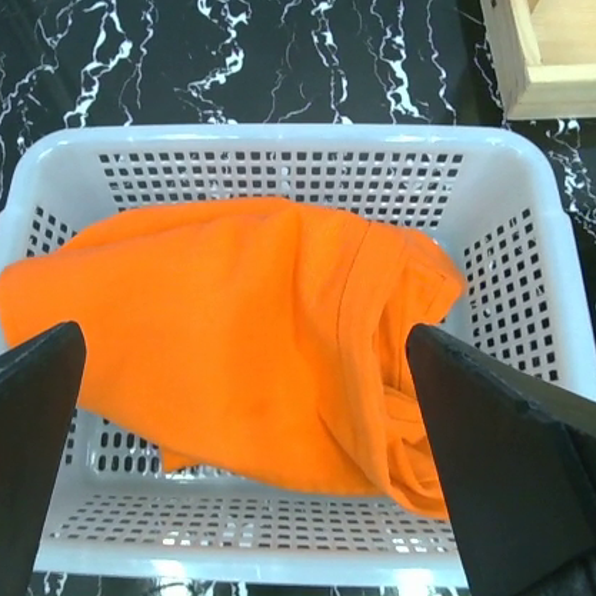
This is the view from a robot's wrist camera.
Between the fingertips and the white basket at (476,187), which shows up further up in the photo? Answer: the white basket at (476,187)
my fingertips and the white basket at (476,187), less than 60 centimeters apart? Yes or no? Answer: yes
